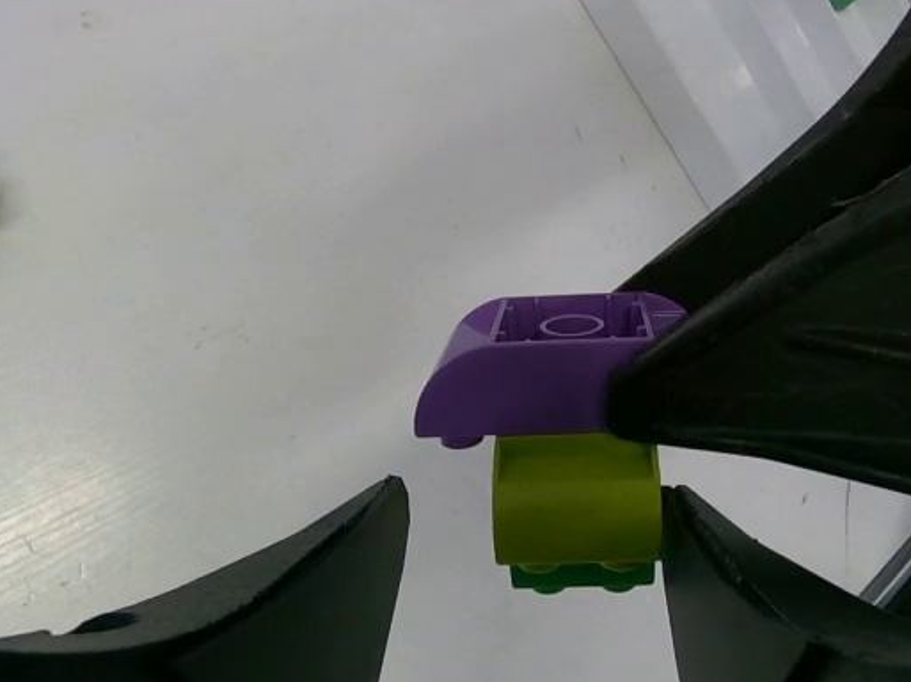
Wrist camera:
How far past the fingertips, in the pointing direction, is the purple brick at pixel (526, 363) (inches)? Approx. 0.3 in.
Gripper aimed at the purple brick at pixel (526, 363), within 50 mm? Yes.
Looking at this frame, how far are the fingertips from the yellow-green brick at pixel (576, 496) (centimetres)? I estimate 2.0 cm.
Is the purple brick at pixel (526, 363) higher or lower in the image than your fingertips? In the image, the purple brick at pixel (526, 363) appears higher than the fingertips.
